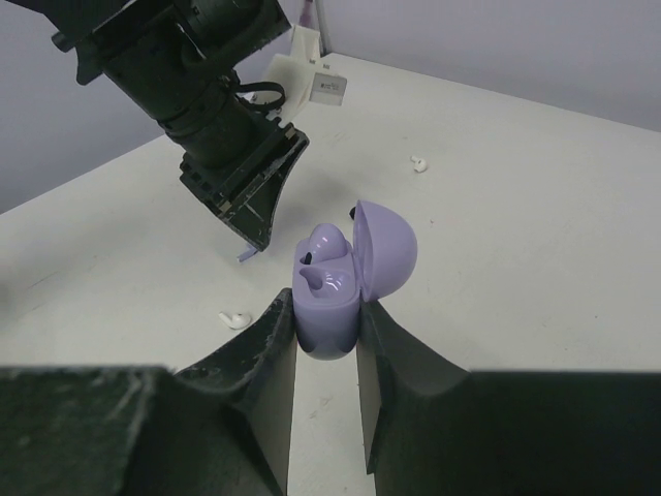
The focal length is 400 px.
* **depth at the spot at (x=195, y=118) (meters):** 0.280
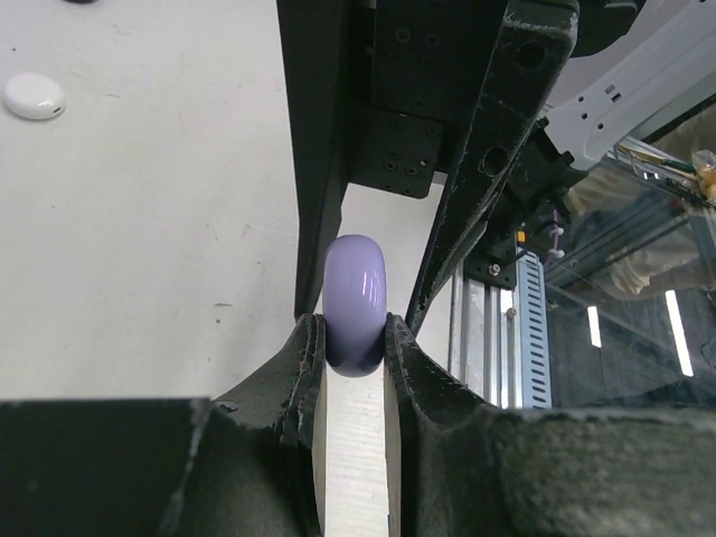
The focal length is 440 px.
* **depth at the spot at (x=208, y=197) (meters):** 0.446
